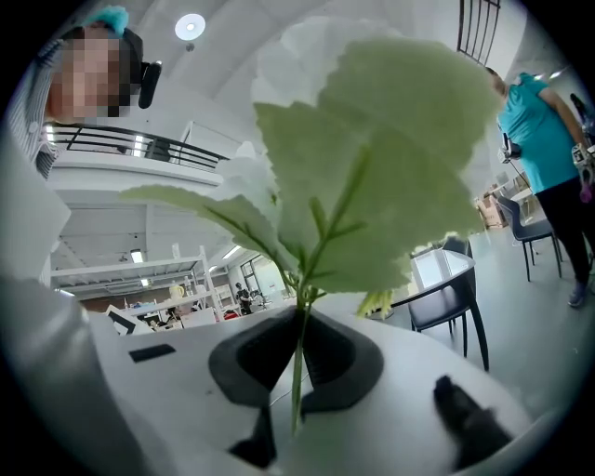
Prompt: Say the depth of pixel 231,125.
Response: about 3.64 m

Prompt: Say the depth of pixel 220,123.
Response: about 3.37 m

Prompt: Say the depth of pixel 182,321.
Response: about 1.17 m

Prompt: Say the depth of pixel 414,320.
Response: about 0.71 m

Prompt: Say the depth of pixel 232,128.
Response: about 3.71 m

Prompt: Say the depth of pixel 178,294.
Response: about 1.23 m

